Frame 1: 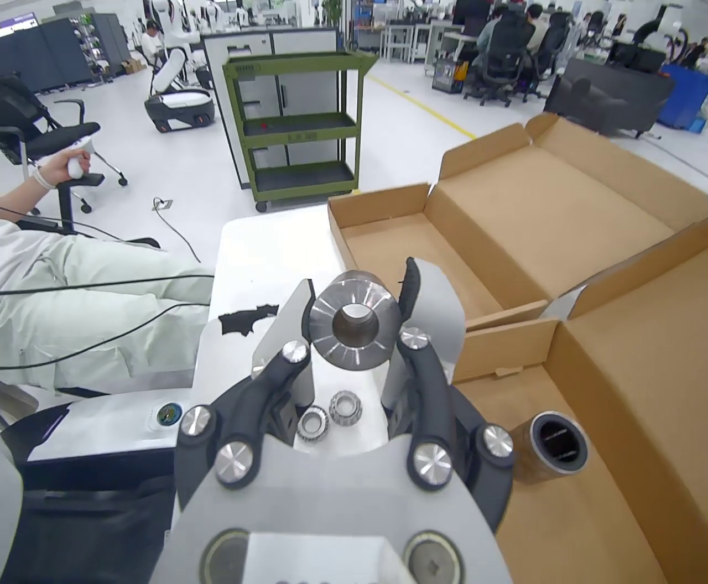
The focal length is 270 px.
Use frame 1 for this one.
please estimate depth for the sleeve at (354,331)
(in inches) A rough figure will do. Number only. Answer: 4
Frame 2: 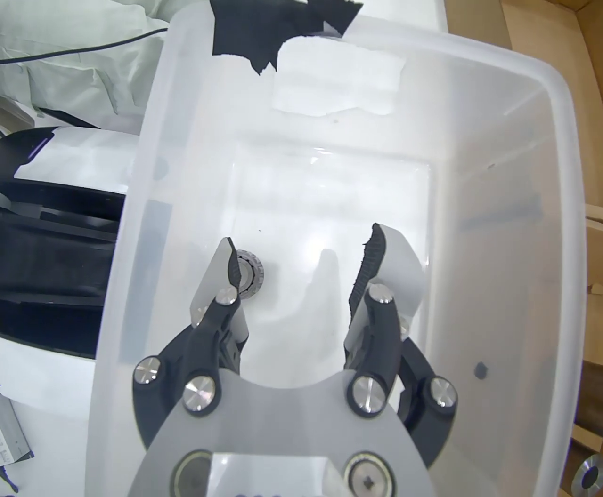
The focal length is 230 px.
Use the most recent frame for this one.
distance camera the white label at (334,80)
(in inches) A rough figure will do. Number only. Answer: 5
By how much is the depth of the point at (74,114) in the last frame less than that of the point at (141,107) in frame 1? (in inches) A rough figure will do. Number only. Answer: 115
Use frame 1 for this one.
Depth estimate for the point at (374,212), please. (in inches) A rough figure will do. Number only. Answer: 21
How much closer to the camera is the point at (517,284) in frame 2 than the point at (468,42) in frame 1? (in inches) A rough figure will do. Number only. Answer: 108
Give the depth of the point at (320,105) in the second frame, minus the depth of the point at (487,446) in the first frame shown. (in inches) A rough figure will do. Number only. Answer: 3
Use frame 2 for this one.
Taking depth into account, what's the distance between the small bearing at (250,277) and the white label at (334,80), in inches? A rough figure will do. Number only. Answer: 5
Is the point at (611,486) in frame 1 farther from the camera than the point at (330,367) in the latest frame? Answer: Yes
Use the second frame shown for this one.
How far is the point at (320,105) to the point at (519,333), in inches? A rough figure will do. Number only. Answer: 7
